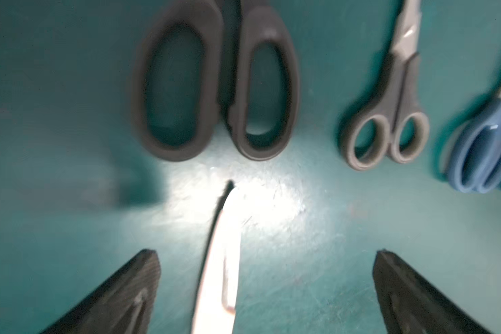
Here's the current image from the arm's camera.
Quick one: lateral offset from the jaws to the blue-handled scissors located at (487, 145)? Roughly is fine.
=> 16 cm right
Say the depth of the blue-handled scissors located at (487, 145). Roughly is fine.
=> 17 cm
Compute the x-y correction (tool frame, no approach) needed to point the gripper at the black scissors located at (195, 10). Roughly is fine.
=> 3 cm left, 9 cm up
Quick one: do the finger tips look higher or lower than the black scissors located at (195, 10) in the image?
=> lower
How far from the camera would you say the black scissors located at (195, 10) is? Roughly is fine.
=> 9 cm
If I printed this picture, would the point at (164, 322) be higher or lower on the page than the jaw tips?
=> lower
